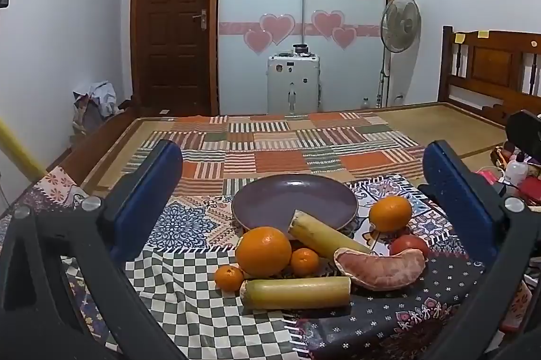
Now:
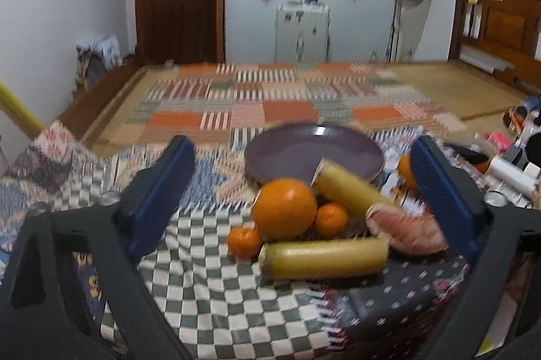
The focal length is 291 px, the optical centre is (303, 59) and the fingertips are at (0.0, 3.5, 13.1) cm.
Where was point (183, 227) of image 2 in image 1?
[177, 266]
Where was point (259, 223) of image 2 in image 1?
[241, 263]
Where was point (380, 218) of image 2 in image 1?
[345, 259]
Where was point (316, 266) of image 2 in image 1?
[289, 298]
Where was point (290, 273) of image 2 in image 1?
[266, 304]
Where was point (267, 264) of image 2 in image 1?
[247, 296]
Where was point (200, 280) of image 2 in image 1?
[191, 308]
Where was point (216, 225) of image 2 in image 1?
[206, 264]
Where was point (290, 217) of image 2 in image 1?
[268, 258]
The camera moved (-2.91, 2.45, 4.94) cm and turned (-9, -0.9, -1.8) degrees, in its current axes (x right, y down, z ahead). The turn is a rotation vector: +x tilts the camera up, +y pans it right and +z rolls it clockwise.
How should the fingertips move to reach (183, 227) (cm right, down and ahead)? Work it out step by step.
In image 1: (177, 266)
Lens distortion: too large to triangulate
Depth ≈ 26.2 cm
Right of the camera ≈ -13.3 cm
Down from the camera ≈ 18.6 cm
From the fingertips = (right, down, depth) - fingertips = (-13.3, 18.6, 26.2) - (0.0, 3.5, 13.1) = (-13.3, 15.1, 13.1) cm
Between the fingers? no
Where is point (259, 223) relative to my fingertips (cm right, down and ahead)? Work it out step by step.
In image 1: (241, 263)
Lens distortion: too large to triangulate
Depth ≈ 24.6 cm
Right of the camera ≈ -4.3 cm
Down from the camera ≈ 15.8 cm
From the fingertips = (right, down, depth) - fingertips = (-4.3, 15.8, 24.6) - (0.0, 3.5, 13.1) = (-4.3, 12.3, 11.5) cm
Between the fingers? no
